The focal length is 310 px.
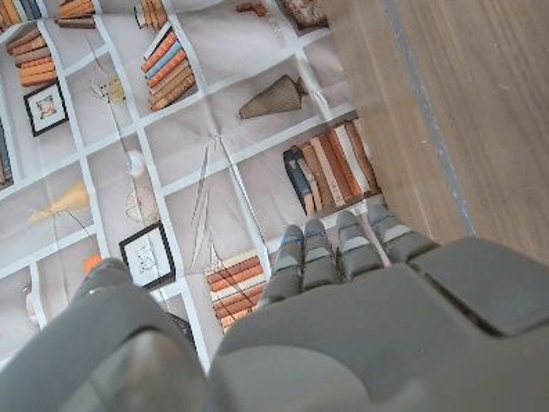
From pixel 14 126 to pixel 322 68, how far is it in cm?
71.7

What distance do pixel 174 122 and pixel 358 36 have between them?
1.266 ft

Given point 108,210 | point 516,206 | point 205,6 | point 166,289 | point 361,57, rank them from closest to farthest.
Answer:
point 516,206
point 361,57
point 166,289
point 108,210
point 205,6

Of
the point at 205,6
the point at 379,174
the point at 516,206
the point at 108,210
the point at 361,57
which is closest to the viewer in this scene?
the point at 516,206

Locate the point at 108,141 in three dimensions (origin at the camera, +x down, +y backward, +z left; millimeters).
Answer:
(-127, -660, 357)

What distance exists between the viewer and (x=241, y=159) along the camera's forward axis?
594 mm

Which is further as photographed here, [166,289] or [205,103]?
[205,103]

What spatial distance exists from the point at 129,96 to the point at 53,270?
37.0 cm

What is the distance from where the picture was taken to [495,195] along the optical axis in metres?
0.225

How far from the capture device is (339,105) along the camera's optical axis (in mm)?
582

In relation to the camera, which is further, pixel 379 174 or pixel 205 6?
pixel 205 6

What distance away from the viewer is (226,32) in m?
0.643

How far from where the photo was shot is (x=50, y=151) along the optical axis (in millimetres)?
685

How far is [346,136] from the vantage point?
570 mm

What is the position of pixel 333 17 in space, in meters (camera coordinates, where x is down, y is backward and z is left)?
(-0.311, -0.555, -0.106)

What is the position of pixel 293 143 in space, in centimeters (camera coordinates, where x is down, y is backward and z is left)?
(-10.9, -58.1, -3.6)

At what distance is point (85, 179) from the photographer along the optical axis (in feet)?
2.143

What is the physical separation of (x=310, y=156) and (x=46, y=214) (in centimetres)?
57.0

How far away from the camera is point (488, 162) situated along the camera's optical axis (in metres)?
0.222

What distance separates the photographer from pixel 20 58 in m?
0.753

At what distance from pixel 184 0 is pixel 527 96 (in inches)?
28.42

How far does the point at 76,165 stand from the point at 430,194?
68.5 centimetres

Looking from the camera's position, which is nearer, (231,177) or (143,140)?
(231,177)
